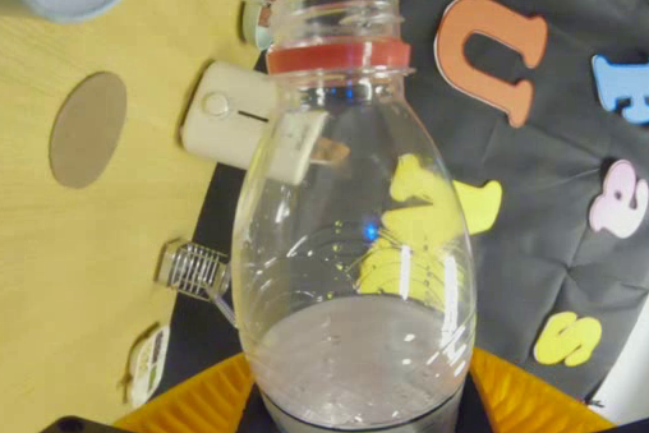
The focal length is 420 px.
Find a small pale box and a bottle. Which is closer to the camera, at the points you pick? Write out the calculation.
Small pale box: at (225, 113), depth ≈ 46.0 cm
Bottle: at (351, 258), depth ≈ 8.6 cm
Comparison: 8.6 < 46.0
Answer: bottle
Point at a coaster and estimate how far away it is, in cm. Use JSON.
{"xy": [88, 130], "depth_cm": 27.4}
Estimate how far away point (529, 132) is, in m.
1.002
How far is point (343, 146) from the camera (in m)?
0.087
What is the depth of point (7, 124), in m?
0.178
